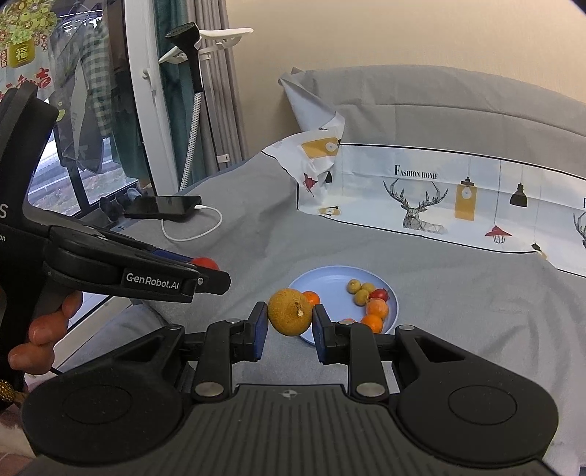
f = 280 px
I'd like to know the distance between the pale-blue plate located at (328, 281) and the brown-green fruit located at (352, 286). (in millimetres)
=> 53 mm.
What's the z-distance of the pale-blue plate from the camera? (in millimetres)
=> 515 mm.
Out of the brown-green fruit located at (352, 286) and the small round yellow-brown fruit located at (289, 308), which is closer in?
=> The small round yellow-brown fruit.
Width of the small round yellow-brown fruit located at (289, 308) please. (in millimetres)
=> 20 mm.
